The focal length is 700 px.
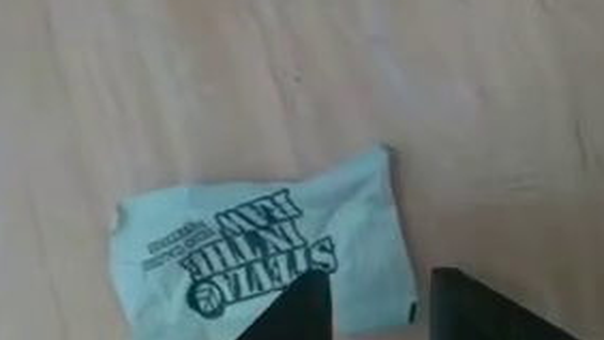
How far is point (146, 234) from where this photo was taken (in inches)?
5.40

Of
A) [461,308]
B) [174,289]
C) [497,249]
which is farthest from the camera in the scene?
[174,289]

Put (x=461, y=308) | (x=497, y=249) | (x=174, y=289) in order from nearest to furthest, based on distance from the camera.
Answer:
1. (x=461, y=308)
2. (x=497, y=249)
3. (x=174, y=289)

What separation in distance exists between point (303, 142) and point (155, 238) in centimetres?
3.7

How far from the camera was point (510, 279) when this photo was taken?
109 millimetres

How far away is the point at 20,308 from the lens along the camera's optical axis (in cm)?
15.8

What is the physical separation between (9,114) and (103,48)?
31 mm

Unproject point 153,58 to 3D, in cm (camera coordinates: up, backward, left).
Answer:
(2.2, -13.7, 2.9)

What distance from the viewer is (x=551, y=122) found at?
104 millimetres

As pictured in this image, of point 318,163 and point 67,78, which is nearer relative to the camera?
point 318,163

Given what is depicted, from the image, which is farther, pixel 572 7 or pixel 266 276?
pixel 266 276

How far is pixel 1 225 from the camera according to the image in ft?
0.52

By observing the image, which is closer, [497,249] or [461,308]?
[461,308]

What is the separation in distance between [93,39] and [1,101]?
30mm

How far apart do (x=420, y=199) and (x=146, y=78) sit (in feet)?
0.20

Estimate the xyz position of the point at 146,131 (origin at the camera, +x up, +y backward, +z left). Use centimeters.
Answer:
(0.8, -13.9, 3.1)

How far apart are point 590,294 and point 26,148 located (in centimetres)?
11.8

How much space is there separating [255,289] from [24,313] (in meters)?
0.06

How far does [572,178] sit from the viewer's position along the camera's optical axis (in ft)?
0.34

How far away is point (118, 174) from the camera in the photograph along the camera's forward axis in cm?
14.2

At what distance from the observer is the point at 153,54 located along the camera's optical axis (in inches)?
5.37

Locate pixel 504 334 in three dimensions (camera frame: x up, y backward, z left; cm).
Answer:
(-1.9, -8.0, -2.3)

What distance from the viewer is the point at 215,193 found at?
0.13m
